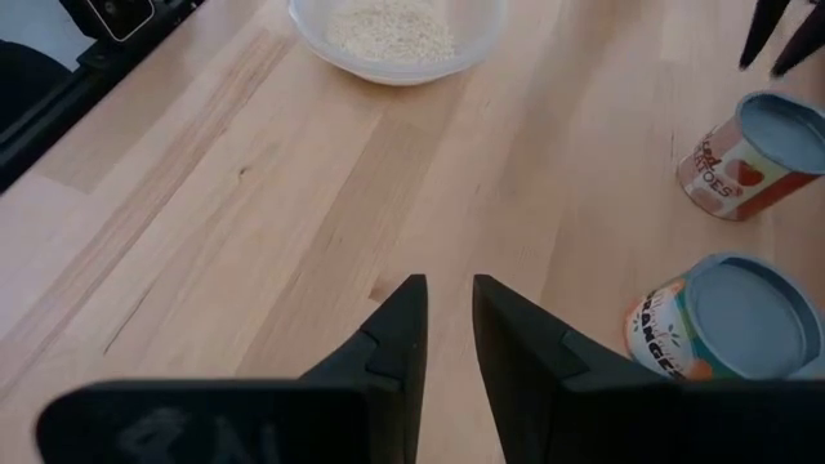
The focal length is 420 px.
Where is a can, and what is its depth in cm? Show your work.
Position in the image: (757, 159)
Edges: (725, 124), (791, 192)
Apparent span = √((791 − 725)² + (192 − 124)²) = 95 px
Physical span ≈ 5.6 cm
Distance = focal length × physical span / apparent span = 420 × 5.6 / 95 = 24.8 cm
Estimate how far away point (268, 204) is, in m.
0.26
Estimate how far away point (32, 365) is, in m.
0.21
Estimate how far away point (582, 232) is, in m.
0.27
